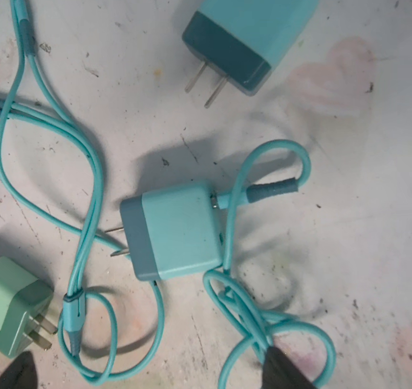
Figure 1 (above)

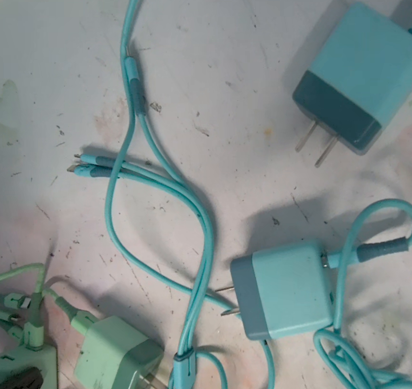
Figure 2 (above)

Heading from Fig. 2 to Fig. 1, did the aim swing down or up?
down
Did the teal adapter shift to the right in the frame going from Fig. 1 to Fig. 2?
yes
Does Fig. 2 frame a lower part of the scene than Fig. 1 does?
no
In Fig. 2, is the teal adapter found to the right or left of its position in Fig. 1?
right
